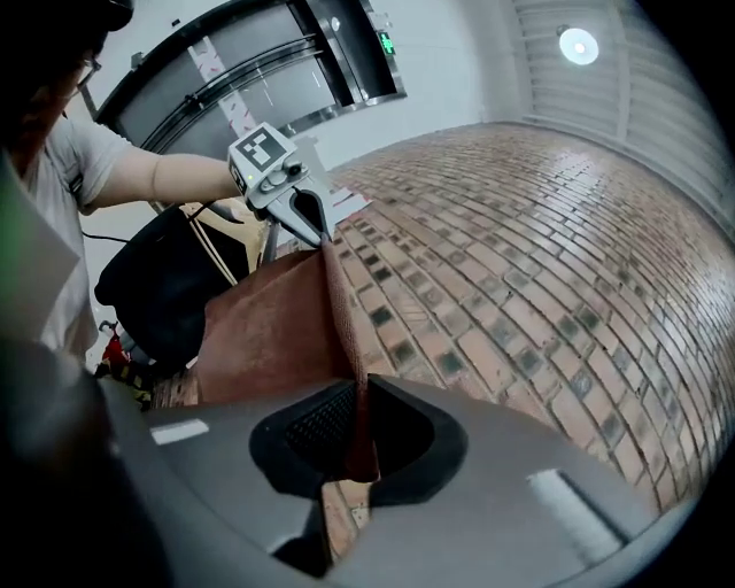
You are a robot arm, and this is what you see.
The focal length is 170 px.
Measured from the camera, the point at <229, 284> is 47.0 centimeters away.
Between the point at <412, 268> and the point at <503, 356>, the greater distance from the camera belongs to the point at <412, 268>.
The point at <480, 159> lies at roughly 81.9 centimeters from the camera.
Measured in 3D, the distance from the point at <353, 206> to the point at <293, 249> is 37.2 centimeters.
Measured from the camera, the point at <293, 249> is 75.0 centimeters away.
Checking the point at <353, 206> against the point at <387, 177>, the farther from the camera turns out to be the point at <387, 177>.
The vector from the point at <480, 159> to the point at <412, 268> has a length of 103.6 centimeters.
